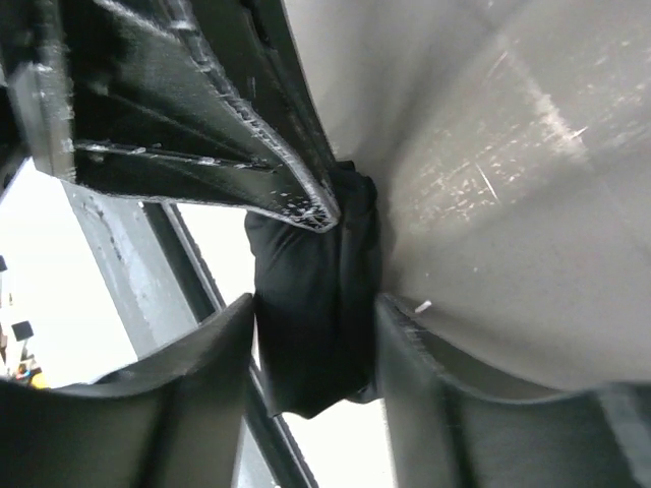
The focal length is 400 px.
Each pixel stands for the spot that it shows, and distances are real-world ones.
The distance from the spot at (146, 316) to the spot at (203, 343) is 23 cm.
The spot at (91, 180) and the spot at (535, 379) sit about 14 cm from each other.
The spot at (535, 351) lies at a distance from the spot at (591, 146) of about 6 cm.
